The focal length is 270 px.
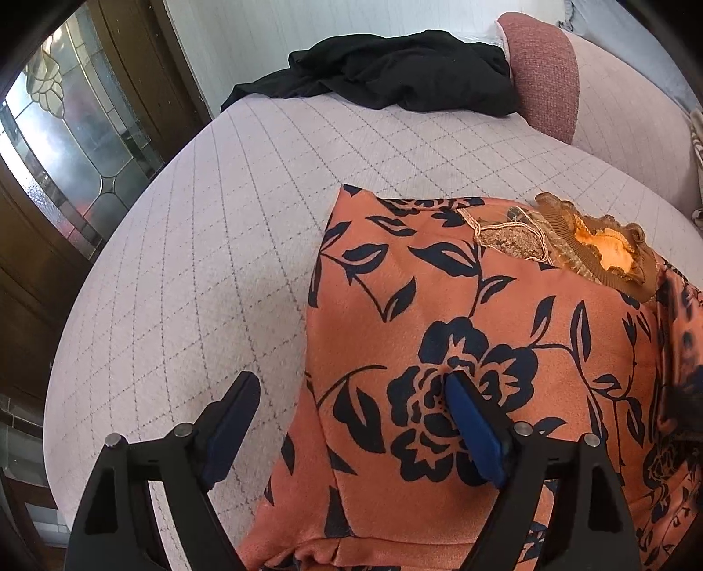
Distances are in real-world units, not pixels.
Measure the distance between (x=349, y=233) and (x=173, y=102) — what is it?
30.27 inches

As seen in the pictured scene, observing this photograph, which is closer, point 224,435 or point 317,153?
point 224,435

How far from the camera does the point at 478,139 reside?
0.246 m

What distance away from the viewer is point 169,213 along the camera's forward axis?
9.64 inches

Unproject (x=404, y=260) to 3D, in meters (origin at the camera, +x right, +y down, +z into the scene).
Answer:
(0.032, -0.023, 0.158)

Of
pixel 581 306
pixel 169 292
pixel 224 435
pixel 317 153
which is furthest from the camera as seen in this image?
pixel 317 153

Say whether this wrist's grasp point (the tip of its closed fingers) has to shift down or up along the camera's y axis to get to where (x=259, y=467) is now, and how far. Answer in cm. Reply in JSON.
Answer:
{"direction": "down", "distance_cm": 5.9}

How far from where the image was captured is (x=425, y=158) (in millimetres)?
228

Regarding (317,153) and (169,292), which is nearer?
(169,292)

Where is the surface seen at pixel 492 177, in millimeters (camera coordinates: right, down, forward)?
(135, -116, 212)

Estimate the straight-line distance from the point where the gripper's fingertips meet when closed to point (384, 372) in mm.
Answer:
17

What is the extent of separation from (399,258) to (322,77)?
34.3 centimetres

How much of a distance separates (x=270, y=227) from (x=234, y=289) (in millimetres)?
58

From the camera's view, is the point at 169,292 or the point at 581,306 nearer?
the point at 581,306

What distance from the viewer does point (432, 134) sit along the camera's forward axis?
0.250 m

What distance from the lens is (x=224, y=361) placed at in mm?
157

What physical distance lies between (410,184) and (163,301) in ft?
0.758

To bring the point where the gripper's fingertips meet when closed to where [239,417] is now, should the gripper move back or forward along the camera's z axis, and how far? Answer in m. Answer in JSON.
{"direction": "back", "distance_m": 0.045}

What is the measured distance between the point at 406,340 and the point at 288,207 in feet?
0.481

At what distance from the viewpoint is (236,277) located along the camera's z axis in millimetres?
187

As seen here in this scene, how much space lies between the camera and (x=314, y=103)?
12.06 inches

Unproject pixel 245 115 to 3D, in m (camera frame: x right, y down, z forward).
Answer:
(-0.164, -0.288, 0.327)

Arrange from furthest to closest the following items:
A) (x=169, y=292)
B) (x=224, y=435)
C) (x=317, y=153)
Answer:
1. (x=317, y=153)
2. (x=169, y=292)
3. (x=224, y=435)

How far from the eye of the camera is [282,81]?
0.324 meters

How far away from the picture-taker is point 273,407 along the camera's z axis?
0.461 feet

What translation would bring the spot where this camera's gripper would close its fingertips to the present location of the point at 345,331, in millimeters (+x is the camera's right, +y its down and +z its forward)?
(-2, -18, 11)

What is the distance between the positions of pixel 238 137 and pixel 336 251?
0.269 meters
